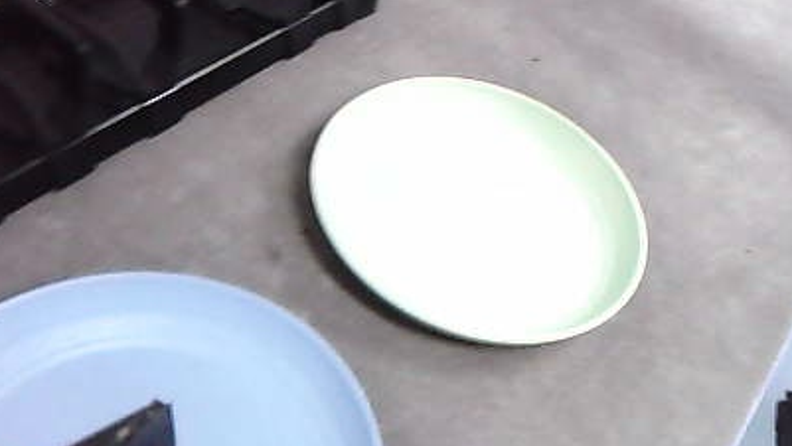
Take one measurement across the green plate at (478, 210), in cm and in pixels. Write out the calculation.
True size ≈ 20.2 cm
Edges: (318, 133), (634, 291)
Apparent size = √((634 - 318)² + (291 - 133)²) = 353 px
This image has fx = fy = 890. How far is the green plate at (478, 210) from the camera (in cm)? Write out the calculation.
Depth = focal length × true size / apparent size = 890 × 20.2 / 353 = 50.9 cm
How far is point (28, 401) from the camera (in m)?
0.39
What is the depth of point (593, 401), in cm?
47.5
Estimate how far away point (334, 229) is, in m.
0.48
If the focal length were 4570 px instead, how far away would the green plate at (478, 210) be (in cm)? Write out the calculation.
Depth = focal length × true size / apparent size = 4570 × 20.2 / 353 = 261.5 cm
